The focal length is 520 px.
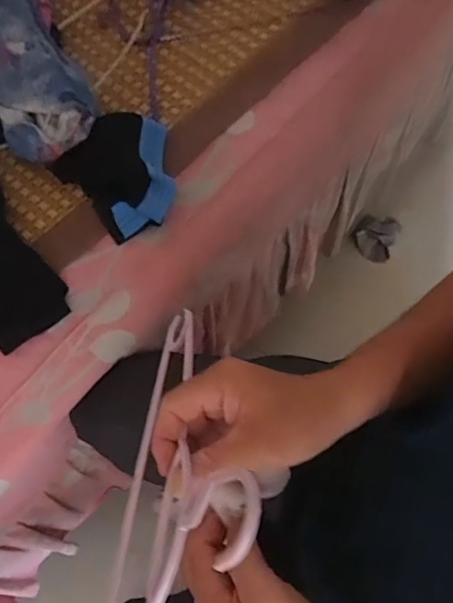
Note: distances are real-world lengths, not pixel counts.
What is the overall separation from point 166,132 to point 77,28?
0.187 metres

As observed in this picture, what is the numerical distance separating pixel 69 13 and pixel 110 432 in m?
0.510

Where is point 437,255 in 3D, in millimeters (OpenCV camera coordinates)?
(454, -82, 1217)

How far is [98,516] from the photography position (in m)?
0.892

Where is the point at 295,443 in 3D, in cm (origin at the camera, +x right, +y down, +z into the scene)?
(4.5, 9.8, 34.3)

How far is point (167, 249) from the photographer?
2.007 feet

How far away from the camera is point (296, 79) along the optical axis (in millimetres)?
657

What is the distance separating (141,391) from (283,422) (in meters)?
0.282

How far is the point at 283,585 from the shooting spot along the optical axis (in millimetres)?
317

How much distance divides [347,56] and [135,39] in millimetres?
251

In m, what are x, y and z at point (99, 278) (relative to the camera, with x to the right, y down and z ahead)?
(-0.136, -0.018, 0.557)

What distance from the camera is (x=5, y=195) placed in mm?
580

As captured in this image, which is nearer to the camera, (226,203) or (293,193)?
(226,203)

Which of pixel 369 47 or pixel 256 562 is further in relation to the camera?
pixel 369 47

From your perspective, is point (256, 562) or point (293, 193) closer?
point (256, 562)

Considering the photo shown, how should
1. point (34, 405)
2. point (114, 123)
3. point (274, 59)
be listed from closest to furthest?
1. point (34, 405)
2. point (114, 123)
3. point (274, 59)

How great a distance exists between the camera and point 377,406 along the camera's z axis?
36.1cm

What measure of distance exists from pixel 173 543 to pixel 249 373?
0.417ft

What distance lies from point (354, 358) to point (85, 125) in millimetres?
363

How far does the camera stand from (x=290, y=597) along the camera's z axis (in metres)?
0.310

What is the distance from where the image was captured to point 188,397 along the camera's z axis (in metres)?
0.354

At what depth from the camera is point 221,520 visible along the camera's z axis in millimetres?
374

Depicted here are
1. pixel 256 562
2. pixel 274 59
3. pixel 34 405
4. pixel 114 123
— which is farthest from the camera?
pixel 274 59
